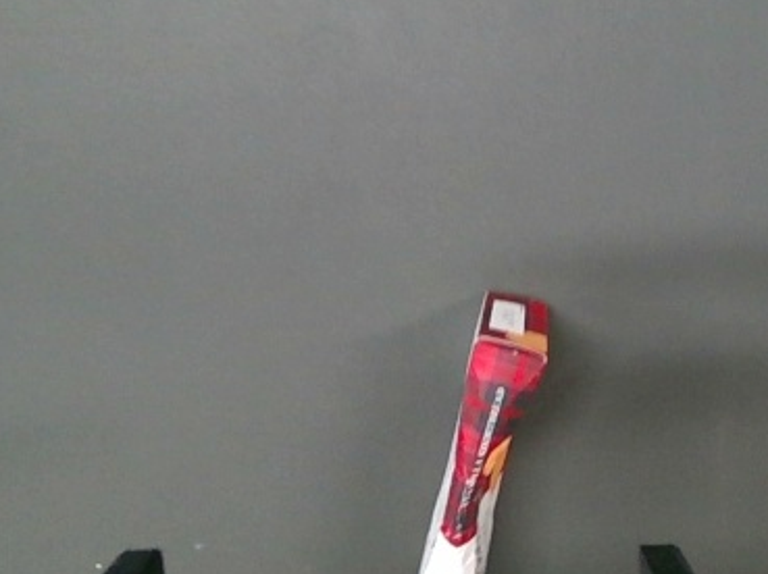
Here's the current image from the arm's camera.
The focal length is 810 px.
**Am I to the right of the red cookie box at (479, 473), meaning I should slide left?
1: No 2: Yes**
1

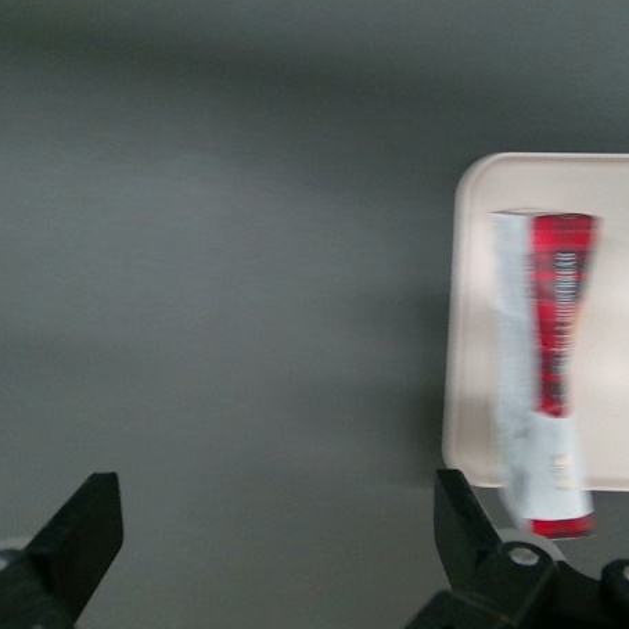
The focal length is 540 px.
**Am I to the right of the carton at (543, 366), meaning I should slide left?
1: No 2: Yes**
1

